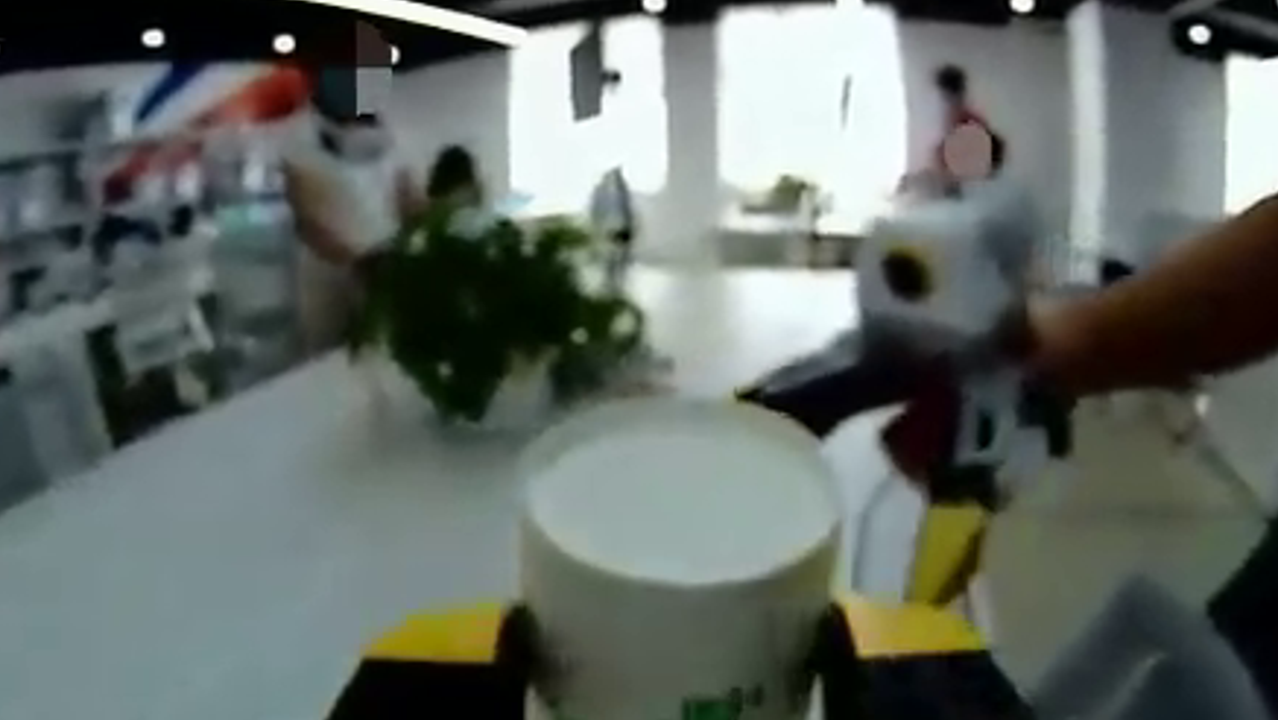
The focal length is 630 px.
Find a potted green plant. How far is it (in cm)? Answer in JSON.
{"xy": [481, 305], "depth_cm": 70.2}
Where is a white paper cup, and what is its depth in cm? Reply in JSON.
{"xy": [682, 519], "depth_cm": 8.8}
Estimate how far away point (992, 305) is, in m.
0.228
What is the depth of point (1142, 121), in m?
3.391
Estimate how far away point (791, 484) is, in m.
0.095
